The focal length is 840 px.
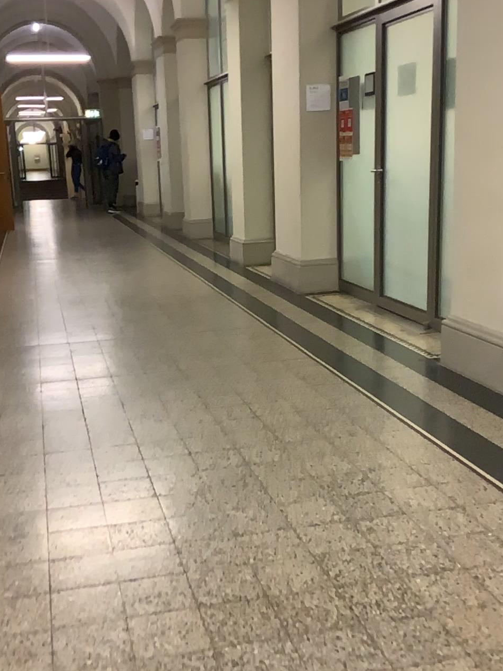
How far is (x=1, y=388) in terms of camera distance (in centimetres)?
451

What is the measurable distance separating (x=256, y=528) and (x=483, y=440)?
1.24 meters

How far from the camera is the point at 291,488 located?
124 inches

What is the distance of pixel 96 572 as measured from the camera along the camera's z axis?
2540 mm

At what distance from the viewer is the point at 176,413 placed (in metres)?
4.10

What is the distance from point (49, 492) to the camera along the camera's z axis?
3159 millimetres

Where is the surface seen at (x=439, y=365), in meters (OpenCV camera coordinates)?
(1.05, 0.16, 4.77)

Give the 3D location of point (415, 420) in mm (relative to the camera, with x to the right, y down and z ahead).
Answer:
(745, 388, 3879)

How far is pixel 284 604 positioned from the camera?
7.71 ft

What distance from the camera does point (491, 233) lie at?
4293 millimetres

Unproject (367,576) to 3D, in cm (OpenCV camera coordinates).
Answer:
(34, 70, 249)

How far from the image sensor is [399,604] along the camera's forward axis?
233cm

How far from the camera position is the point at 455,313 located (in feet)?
15.8
